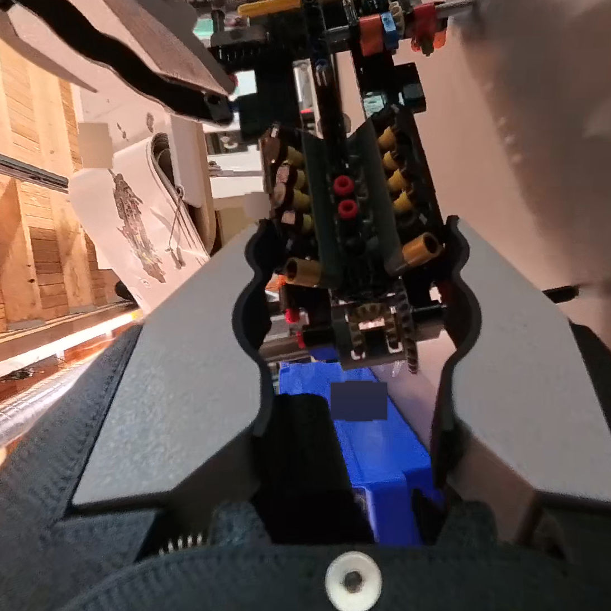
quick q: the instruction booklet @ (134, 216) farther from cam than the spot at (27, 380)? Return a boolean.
False

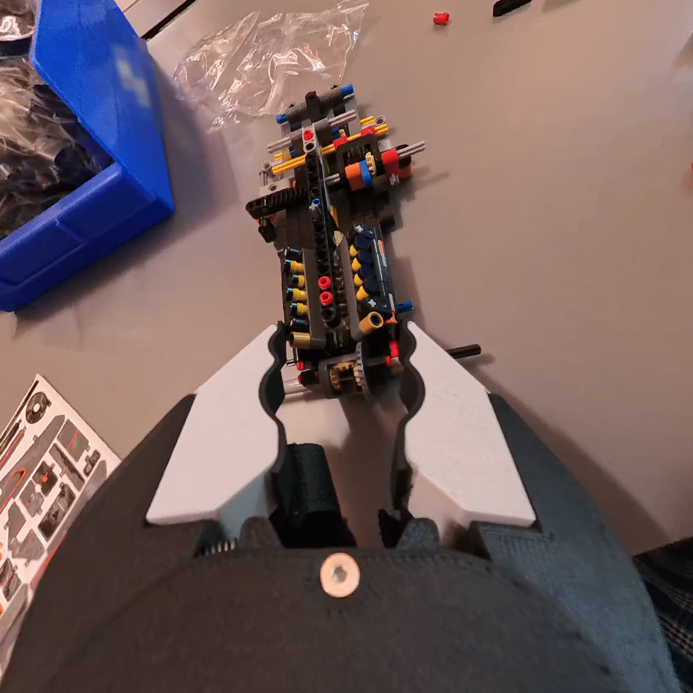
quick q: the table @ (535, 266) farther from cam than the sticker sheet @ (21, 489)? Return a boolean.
False

